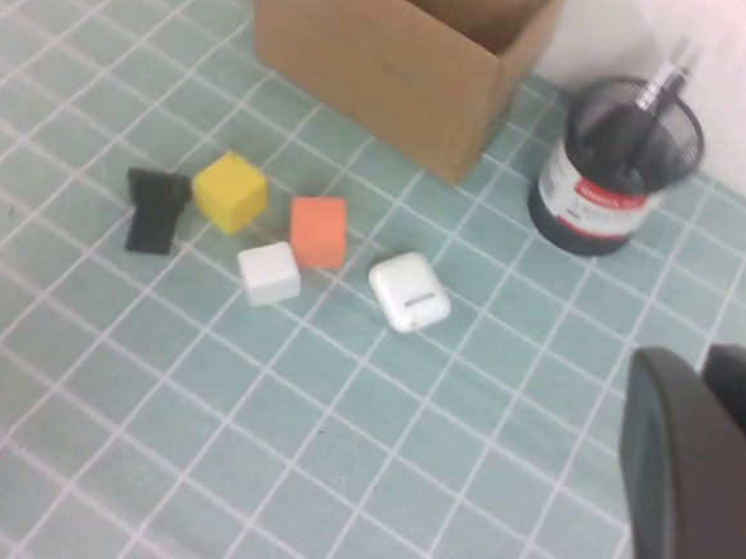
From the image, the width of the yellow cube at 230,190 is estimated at 0.048 metres.
